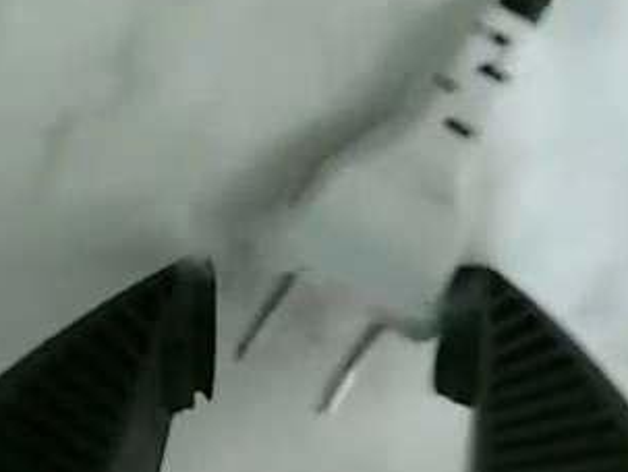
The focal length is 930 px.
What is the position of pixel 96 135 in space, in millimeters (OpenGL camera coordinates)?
(-30, 14, -126)

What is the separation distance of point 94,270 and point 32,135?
2.1cm

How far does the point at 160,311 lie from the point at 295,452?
1.40 inches

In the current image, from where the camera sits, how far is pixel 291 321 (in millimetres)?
134

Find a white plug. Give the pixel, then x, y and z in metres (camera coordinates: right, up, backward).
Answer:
(390, 214), at (0.010, 0.003, -0.124)

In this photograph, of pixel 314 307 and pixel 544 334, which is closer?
pixel 544 334

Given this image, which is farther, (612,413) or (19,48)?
(19,48)

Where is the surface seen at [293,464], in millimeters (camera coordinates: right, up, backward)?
(-3, -34, -142)

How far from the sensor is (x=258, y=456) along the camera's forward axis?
14.1 cm

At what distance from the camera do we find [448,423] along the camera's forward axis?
5.47 inches

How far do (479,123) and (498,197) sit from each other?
11 mm

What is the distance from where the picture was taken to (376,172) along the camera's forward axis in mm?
122

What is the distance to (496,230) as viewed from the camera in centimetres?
12.8

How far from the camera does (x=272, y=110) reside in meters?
0.12

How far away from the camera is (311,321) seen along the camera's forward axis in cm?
13.4

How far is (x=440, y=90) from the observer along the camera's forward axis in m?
0.12
